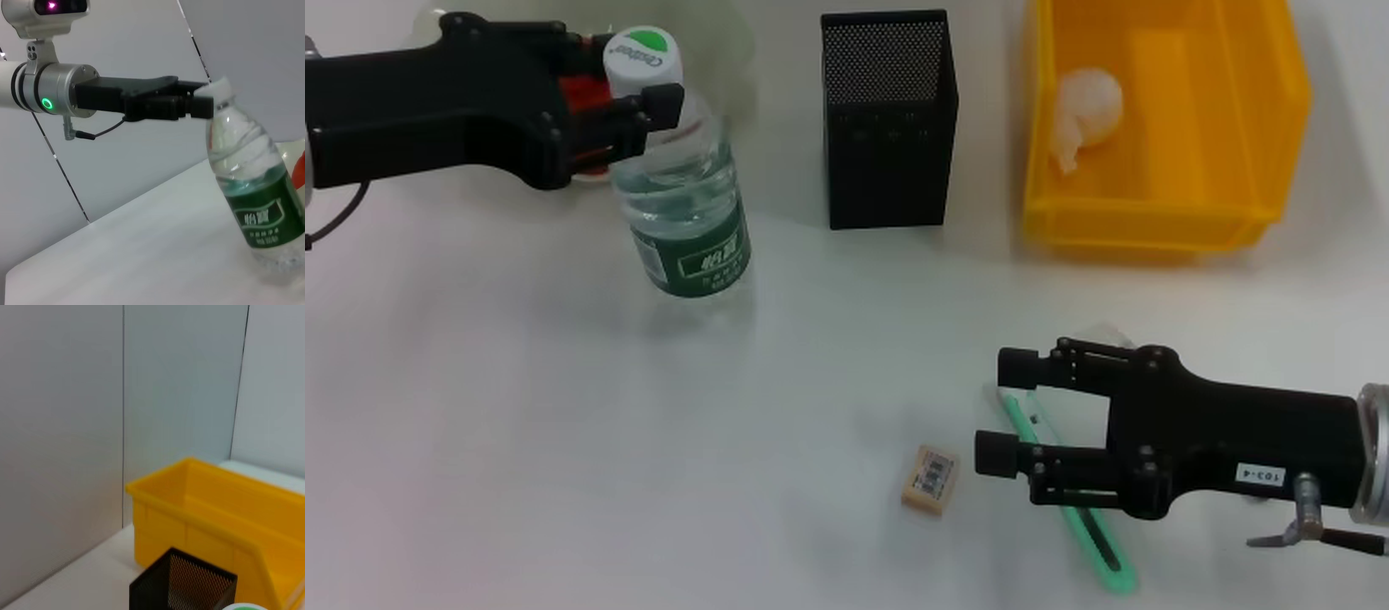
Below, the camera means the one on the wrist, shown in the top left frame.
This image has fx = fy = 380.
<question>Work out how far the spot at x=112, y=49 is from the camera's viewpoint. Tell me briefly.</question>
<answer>That's 84.3 cm.</answer>
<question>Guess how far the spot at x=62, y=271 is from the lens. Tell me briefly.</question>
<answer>Roughly 64.5 cm.</answer>
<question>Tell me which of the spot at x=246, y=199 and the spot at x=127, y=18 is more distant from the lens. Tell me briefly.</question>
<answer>I think the spot at x=127, y=18.</answer>
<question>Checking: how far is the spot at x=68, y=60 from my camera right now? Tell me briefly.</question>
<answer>The camera is 81.8 cm from the spot at x=68, y=60.</answer>
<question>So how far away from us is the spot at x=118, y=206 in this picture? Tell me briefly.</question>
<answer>87.9 cm.</answer>
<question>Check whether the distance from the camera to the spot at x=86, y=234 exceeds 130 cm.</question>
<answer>nope</answer>
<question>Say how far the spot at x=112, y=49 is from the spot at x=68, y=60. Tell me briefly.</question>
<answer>Best guess: 10.0 cm.</answer>
